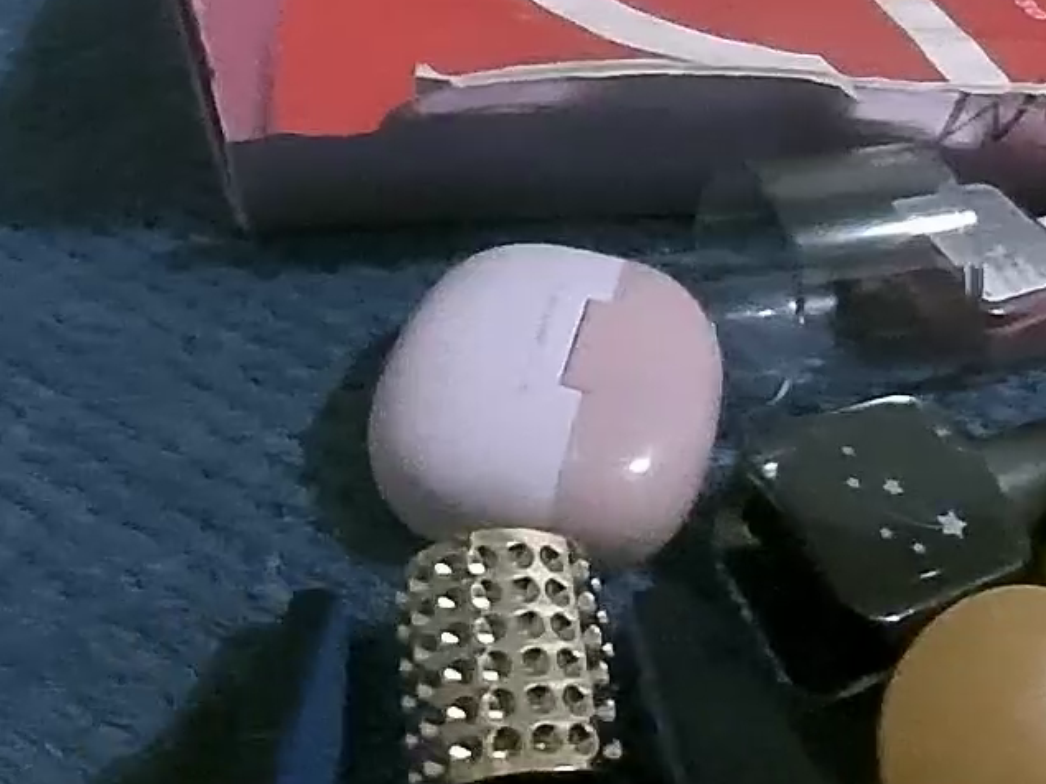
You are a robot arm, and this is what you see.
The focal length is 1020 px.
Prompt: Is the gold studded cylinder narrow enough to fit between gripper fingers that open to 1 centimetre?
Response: Nope.

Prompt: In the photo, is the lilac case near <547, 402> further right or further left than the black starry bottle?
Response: Left.

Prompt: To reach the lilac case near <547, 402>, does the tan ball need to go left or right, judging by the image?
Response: Left.

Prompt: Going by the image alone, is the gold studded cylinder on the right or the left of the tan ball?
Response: Left.

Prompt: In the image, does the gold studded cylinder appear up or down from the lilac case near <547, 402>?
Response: Down.

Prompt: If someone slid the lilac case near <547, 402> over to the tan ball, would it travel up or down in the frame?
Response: Down.

